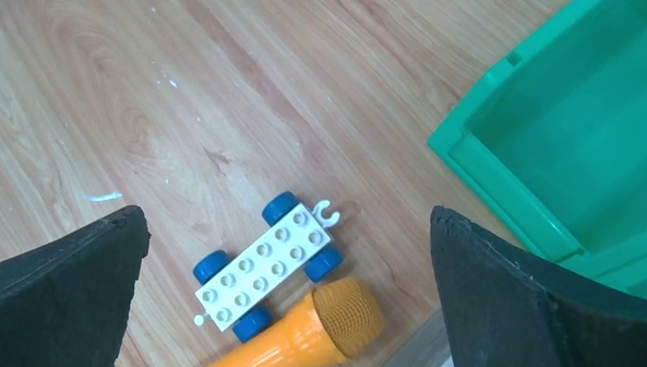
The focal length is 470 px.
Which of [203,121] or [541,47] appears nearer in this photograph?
[541,47]

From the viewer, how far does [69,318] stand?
0.322ft

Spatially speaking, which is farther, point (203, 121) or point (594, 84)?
point (203, 121)

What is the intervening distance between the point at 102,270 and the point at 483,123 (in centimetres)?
27.1

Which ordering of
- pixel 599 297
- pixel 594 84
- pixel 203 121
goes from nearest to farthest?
1. pixel 599 297
2. pixel 594 84
3. pixel 203 121

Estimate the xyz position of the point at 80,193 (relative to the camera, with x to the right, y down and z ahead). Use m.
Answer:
(-0.197, 0.008, 0.369)

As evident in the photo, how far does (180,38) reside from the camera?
0.37m

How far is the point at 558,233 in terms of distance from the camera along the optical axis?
273 mm

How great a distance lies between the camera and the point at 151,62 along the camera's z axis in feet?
1.23

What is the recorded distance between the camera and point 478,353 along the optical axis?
0.11 metres

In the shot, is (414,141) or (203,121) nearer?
(414,141)

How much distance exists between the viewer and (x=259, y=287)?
1.013 ft

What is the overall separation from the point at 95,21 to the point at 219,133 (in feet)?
0.52

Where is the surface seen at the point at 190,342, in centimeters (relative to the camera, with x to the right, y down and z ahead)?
(-9.7, 11.5, 34.0)

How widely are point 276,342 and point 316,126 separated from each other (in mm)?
153

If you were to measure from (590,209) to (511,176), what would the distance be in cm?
7.3

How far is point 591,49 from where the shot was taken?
1.052ft

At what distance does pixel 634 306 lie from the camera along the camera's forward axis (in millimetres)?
72

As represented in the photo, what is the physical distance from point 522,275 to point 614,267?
20.3cm

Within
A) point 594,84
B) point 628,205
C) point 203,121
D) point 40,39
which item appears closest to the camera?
point 628,205

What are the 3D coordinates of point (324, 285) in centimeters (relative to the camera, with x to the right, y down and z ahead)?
(0.0, 7.1, 32.9)

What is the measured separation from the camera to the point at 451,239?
126 millimetres

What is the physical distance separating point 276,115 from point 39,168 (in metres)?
0.21
